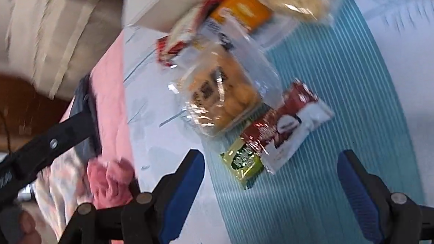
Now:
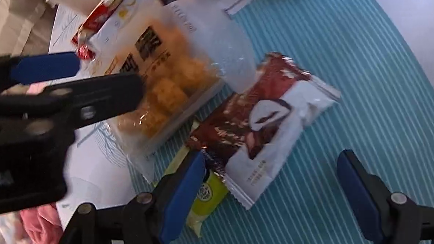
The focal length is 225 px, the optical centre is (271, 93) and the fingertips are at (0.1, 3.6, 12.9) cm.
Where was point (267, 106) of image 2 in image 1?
[287, 119]
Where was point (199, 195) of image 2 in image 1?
[247, 164]
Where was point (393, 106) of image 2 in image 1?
[371, 126]
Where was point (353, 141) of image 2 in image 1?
[341, 145]
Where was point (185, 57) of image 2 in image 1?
[241, 87]
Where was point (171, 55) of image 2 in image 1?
[233, 84]
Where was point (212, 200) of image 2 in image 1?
[254, 168]
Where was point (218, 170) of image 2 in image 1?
[258, 152]
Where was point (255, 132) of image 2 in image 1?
[279, 133]
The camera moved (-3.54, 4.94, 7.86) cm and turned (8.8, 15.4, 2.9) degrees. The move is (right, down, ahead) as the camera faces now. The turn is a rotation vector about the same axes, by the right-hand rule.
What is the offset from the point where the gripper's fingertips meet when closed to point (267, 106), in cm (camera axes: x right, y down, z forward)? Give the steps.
Same point in image 1: (287, 119)
Lens distortion: small
Without the rotation = (287, 119) rotated by (-8.8, -15.4, -2.9) degrees = (228, 157)
Shift in y = 157 - 106 = 51 px
Pixels from centre = 157 - 93 = 64 px
Depth = (focal length * move down - pixels from centre * move ahead) / shift = (225 * 4.94 - 64 * 7.86) / 51 = (1111.5 - 503.04) / 51 = 608.46 / 51 = 11.9 cm
Right of the camera = (x - centre x) * depth / focal length = (267 - 271) * 11.9 / 225 = -0.2 cm
Down from the camera = (y - centre y) * depth / focal length = (106 - 93) * 11.9 / 225 = 0.7 cm
Offset = (right, down, depth) - fingertips = (-0.2, 0.7, 11.9) - (0.1, 3.6, 12.9) = (-0.3, -2.9, -1.0) cm
Would the fingertips close on that exact spot? no
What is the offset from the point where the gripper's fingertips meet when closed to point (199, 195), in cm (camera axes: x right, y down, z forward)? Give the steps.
Same point in image 1: (247, 164)
Lens distortion: too large to triangulate
Depth ≈ 12.1 cm
Right of the camera ≈ -4.3 cm
Down from the camera ≈ 6.2 cm
Offset = (right, down, depth) - fingertips = (-4.3, 6.2, 12.1) - (0.1, 3.6, 12.9) = (-4.4, 2.6, -0.8) cm
Would the fingertips close on that exact spot? no
